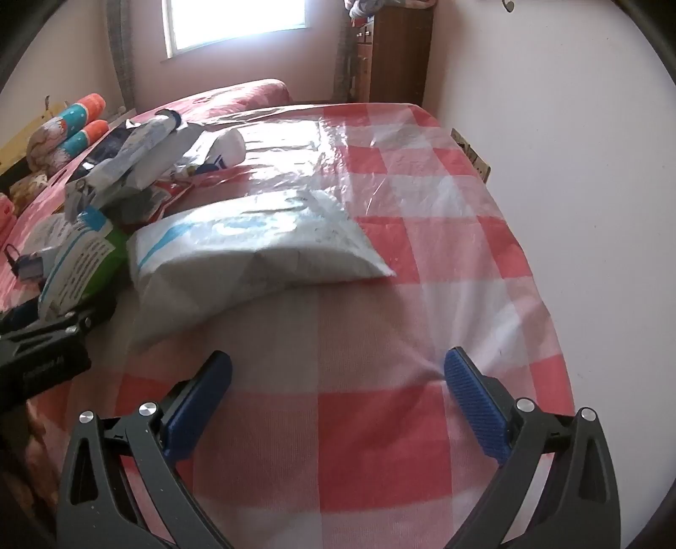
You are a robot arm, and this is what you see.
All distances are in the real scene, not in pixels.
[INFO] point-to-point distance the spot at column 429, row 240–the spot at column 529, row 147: 0.624 meters
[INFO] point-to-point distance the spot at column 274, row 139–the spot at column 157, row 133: 0.120 meters
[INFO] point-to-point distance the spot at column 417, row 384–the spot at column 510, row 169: 0.748 meters
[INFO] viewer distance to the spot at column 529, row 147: 0.471 meters
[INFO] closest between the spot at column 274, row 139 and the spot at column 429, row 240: the spot at column 429, row 240
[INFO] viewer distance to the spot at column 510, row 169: 0.578 meters
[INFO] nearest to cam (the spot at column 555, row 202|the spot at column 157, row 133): the spot at column 157, row 133
